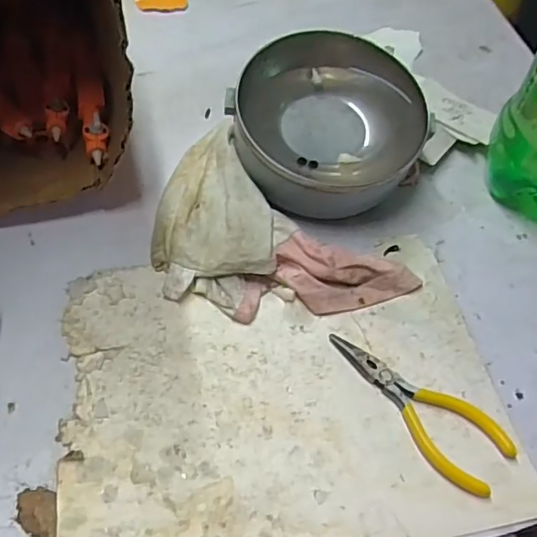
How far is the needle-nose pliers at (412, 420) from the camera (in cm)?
35.8
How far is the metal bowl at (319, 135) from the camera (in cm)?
44.6
